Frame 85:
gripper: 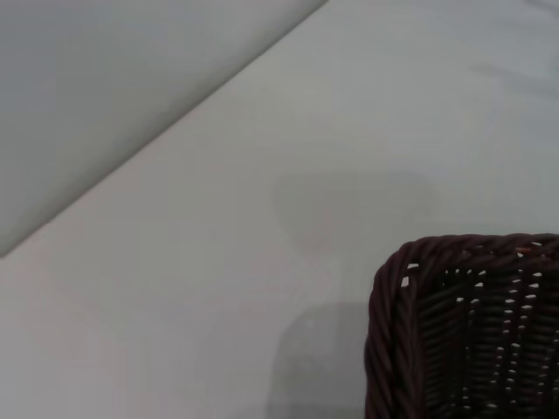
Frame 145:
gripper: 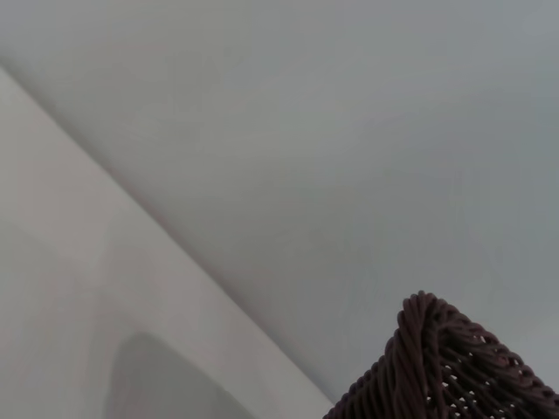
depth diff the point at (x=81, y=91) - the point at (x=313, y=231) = -7.9 centimeters
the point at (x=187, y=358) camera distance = 33.5 centimeters
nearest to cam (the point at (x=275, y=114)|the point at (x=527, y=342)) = the point at (x=275, y=114)
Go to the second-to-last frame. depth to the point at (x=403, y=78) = 42.0 centimeters
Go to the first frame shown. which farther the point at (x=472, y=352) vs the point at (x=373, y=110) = the point at (x=373, y=110)
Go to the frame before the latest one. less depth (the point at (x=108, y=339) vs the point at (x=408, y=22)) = the point at (x=108, y=339)
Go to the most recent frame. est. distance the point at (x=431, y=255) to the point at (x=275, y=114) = 18.9 centimeters
